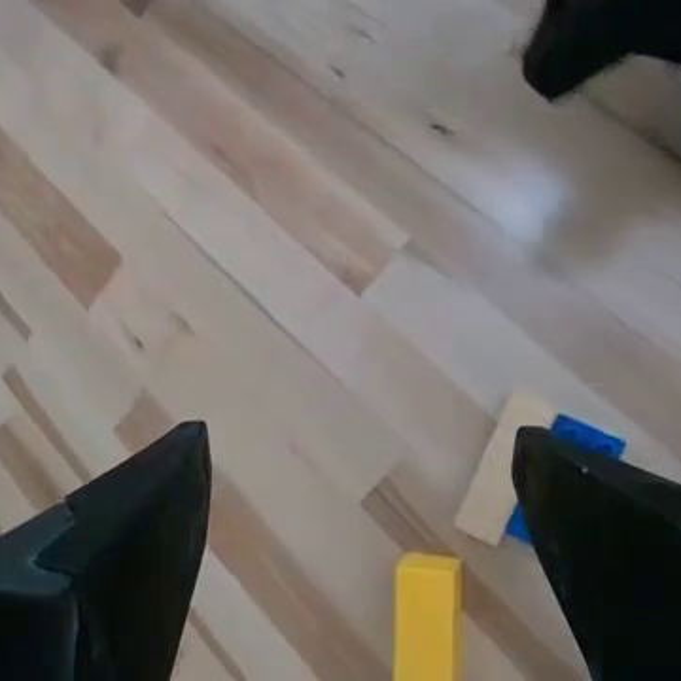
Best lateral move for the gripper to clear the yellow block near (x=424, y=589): left.
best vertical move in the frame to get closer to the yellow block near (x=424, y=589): down
